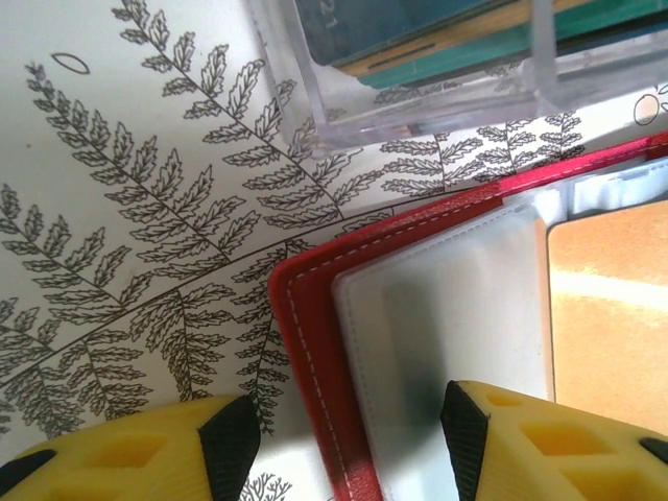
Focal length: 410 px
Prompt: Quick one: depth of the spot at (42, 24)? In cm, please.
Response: 6.3 cm, roughly.

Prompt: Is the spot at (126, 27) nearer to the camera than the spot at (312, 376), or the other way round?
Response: The spot at (126, 27) is closer.

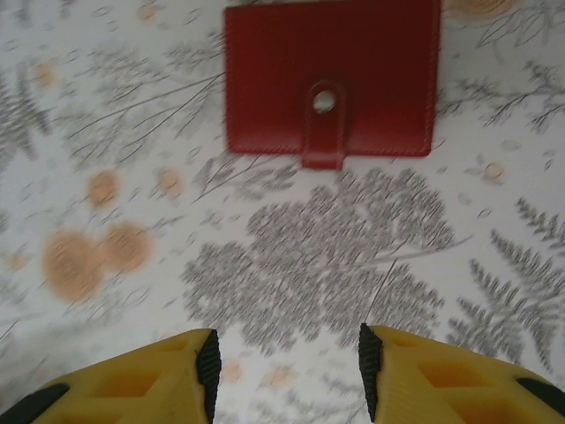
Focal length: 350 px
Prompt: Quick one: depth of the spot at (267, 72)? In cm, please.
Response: 17.4 cm, roughly.

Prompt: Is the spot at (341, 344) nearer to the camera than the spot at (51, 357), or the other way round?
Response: The spot at (341, 344) is closer.

